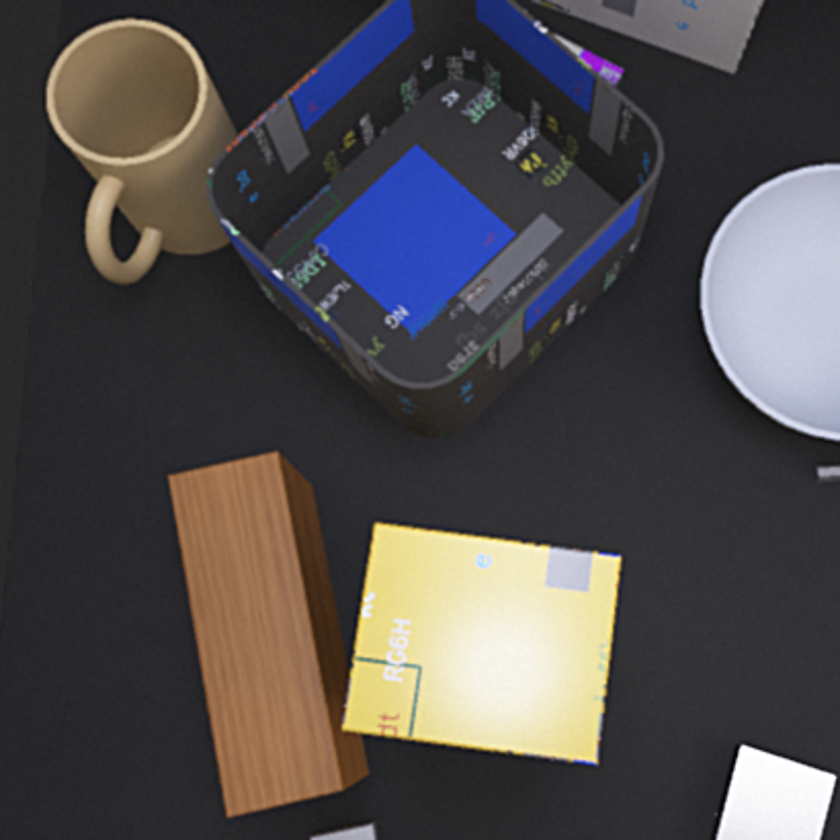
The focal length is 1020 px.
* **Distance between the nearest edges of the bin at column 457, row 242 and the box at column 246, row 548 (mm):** 54
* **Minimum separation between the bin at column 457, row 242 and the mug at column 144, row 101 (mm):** 14
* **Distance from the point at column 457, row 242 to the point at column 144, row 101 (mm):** 170
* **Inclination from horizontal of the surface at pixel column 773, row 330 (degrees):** 1
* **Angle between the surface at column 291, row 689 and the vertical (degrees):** 90
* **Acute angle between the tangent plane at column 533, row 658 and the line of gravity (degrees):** 90
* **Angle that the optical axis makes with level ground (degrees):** 74
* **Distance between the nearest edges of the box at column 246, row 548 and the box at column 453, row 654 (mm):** 25
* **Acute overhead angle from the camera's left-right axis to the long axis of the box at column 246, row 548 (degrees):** 78
